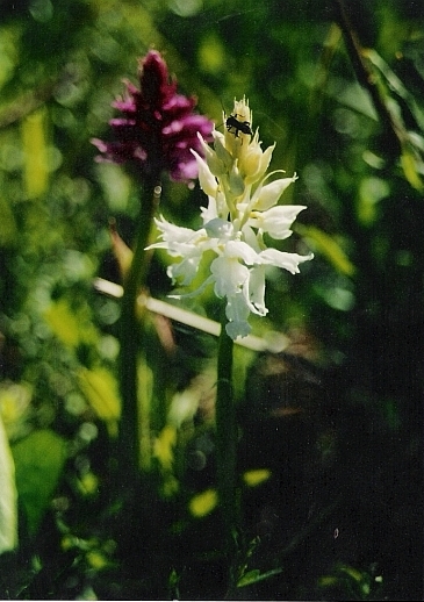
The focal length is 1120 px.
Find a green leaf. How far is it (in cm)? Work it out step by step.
Pixel: (37, 473)
Edge pixels: (30, 535), (43, 430)
Apparent span = sqrt((43 - 30)**2 + (535 - 430)**2) = 106 px
True span ~ 3.8 cm
Distance = focal length * true span / apparent span = 1120 * 3.8 / 106 = 40.2 cm
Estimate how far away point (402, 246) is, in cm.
42.1
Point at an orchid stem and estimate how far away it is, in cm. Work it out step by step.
Pixel: (133, 343)
Edge pixels: (123, 489), (151, 178)
Apparent span = sqrt((151 - 123)**2 + (489 - 178)**2) = 312 px
True span ~ 11.2 cm
Distance = focal length * true span / apparent span = 1120 * 11.2 / 312 = 40.2 cm
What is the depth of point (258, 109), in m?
0.433
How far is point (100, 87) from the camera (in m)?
0.439
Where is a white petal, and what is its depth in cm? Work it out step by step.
Pixel: (284, 259)
Edge pixels: (259, 256), (311, 258)
Apparent span = sqrt((311 - 259)**2 + (258 - 256)**2) = 52 px
True span ~ 1.7 cm
Distance = focal length * true span / apparent span = 1120 * 1.7 / 52 = 36.6 cm
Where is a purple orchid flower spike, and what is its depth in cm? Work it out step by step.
Pixel: (156, 126)
Edge pixels: (148, 52), (172, 179)
Apparent span = sqrt((172 - 148)**2 + (179 - 52)**2) = 129 px
True span ~ 4.5 cm
Distance = focal length * true span / apparent span = 1120 * 4.5 / 129 = 39.1 cm
